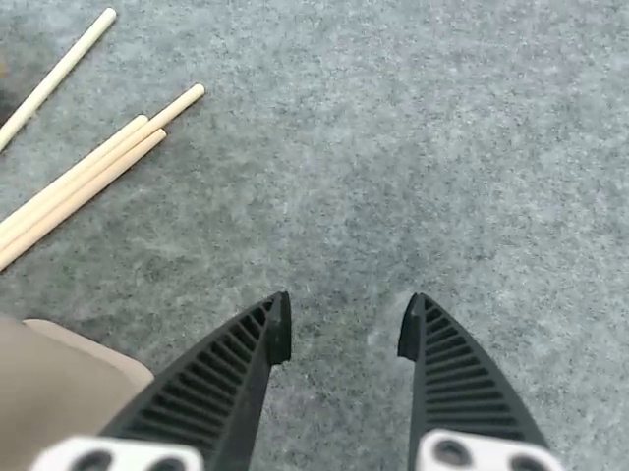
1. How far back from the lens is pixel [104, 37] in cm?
23.3cm.
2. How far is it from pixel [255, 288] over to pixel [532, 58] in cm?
19.9cm.
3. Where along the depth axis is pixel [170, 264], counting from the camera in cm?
19.0cm.
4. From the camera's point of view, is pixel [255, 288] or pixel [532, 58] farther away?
Pixel [532, 58].
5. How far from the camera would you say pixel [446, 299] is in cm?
19.3cm.
